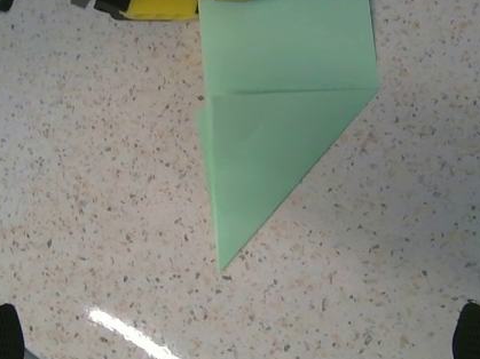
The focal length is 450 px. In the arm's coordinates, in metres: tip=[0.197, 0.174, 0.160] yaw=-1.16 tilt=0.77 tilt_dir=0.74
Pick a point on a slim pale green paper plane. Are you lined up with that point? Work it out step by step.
Slim pale green paper plane: at (289, 54)
Going straight down, the gripper lands at: (324, 299)
Error right in the picture ~ -0.012 m
Error up in the picture ~ 0.141 m
Picture right, in the arm's axes = (cos(yaw), sin(yaw)) = (cos(-1.16), sin(-1.16)) = (0.399, -0.917)
Picture up, in the arm's axes = (-sin(yaw), cos(yaw)) = (0.917, 0.399)
Move = error right * picture right + error up * picture up = -0.012 * (0.399, -0.917) + 0.141 * (0.917, 0.399) = (0.125, 0.067) m
Target = tip + move = (0.197, 0.174) + (0.125, 0.067) = (0.322, 0.241) m
Distance to move = sqrt(0.125**2 + 0.067**2) = 0.142 m
Lined up (within 0.02 m)? 0.142 >= 0.02, so no
